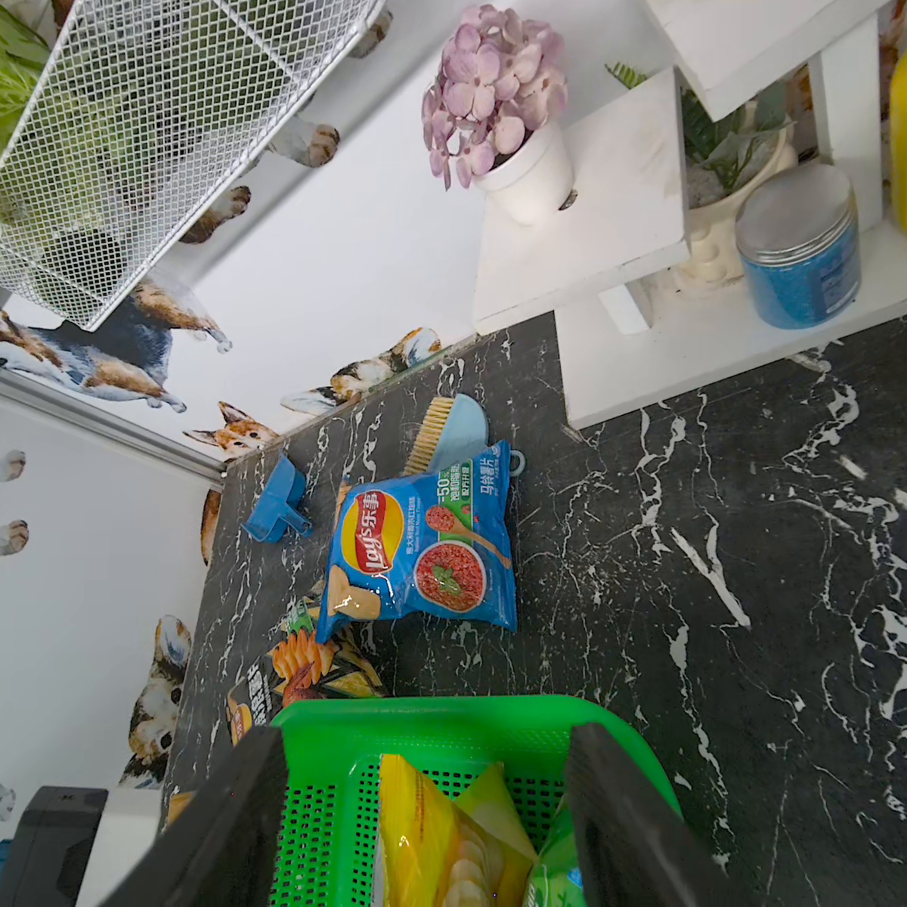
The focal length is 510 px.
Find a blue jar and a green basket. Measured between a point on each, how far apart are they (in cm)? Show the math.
Blue jar: at (798, 212), depth ~ 32.0 cm
Green basket: at (450, 735), depth ~ 39.0 cm
Difference across the image ~ 40.5 cm
Depth difference = 39.0 - 32.0 = 7.0 cm
Total distance = sqrt(difference across the image**2 + depth difference**2) = sqrt(40.5**2 + 7.0**2) = 41.1 cm
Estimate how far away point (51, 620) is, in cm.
73.7
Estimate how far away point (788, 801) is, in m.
0.302
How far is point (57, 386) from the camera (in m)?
0.791
